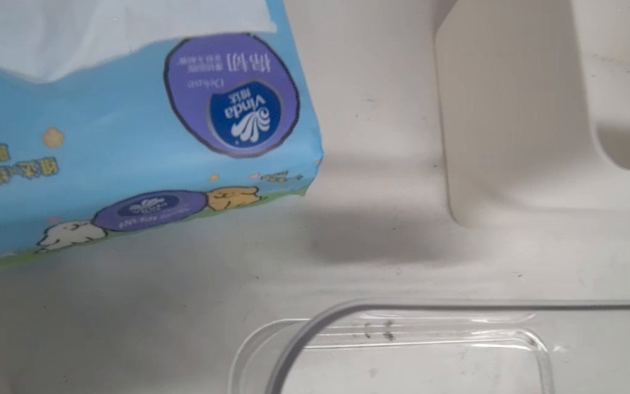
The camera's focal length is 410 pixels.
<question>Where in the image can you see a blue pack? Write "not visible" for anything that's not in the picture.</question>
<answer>(x=84, y=152)</answer>
